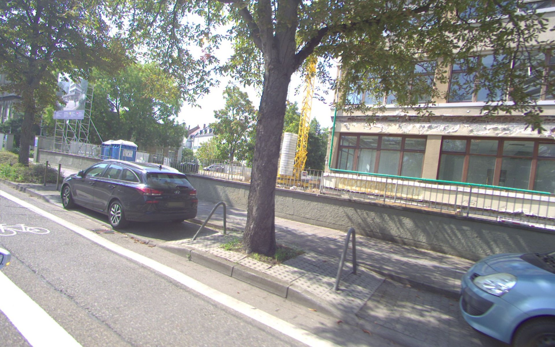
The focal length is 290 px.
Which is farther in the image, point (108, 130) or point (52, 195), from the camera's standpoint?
point (108, 130)

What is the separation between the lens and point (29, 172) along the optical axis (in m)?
11.7

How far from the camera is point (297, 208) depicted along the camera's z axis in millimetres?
9487

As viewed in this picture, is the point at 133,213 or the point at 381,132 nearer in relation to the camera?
the point at 133,213

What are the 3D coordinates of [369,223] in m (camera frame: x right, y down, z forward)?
(2.60, 1.17, 8.20)

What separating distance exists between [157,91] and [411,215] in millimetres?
7711

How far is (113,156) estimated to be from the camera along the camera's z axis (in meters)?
18.1

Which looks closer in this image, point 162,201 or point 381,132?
point 162,201

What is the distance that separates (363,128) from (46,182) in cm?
1599

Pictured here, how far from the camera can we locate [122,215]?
6.23m

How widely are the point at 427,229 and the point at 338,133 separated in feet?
39.0

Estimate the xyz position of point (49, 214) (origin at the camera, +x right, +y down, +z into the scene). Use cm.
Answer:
(-562, 78, 699)

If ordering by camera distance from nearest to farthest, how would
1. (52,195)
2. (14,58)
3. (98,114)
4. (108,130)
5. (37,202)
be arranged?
(37,202) < (52,195) < (14,58) < (98,114) < (108,130)

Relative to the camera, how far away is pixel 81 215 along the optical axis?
7.41m

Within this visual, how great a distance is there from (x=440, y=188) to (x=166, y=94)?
548 inches

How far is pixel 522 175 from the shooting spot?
1847 cm

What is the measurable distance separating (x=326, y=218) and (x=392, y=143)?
12.2 meters

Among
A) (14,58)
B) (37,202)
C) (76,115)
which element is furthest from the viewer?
(76,115)

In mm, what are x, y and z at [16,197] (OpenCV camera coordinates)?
(-7846, 457, 8519)

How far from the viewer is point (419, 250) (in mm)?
7344

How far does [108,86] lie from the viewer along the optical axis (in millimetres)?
31074

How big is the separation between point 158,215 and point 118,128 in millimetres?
32996

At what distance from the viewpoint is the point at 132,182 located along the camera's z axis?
252 inches
